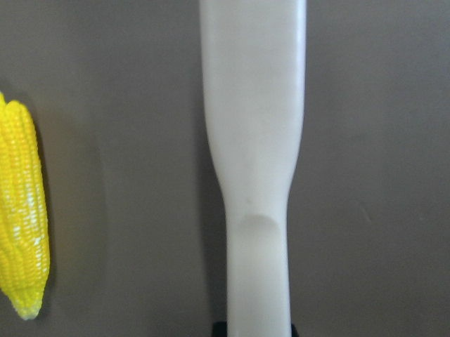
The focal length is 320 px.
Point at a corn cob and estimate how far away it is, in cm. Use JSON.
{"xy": [24, 235], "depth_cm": 26.0}
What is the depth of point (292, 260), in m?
0.289
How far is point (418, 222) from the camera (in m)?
0.279
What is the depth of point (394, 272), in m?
0.286
